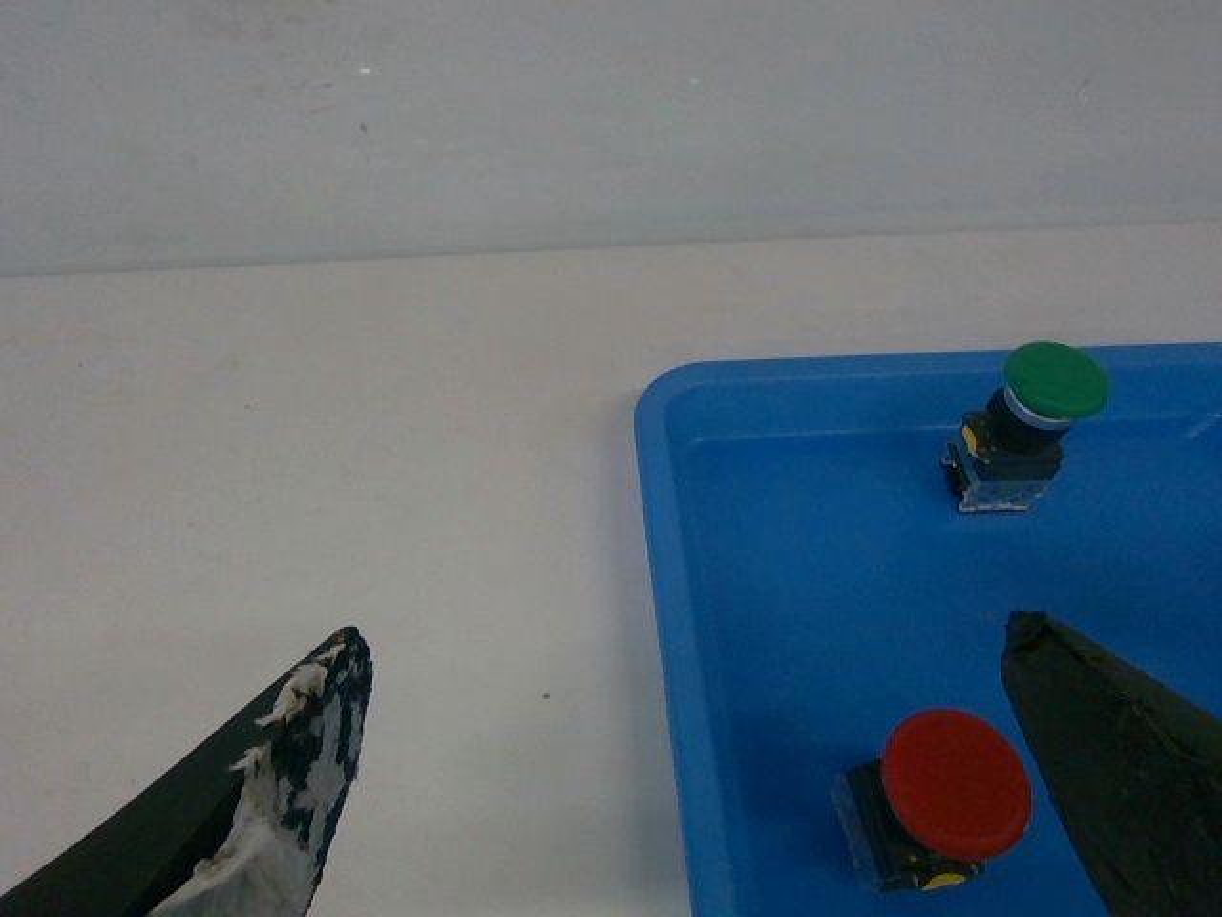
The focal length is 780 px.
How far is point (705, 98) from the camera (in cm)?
43.0
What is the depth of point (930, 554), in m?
0.328
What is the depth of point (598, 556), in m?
0.324
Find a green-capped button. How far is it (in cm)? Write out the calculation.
Location: (1058, 383)
Endpoints: (1007, 380), (1106, 380)
Apparent size = 1106 - 1007 = 99 px
Actual size ≈ 3.8 cm
Distance = focal length · actual size / apparent size = 780 · 3.8 / 99 = 29.9 cm
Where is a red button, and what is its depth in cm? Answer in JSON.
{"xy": [957, 784], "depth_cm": 19.9}
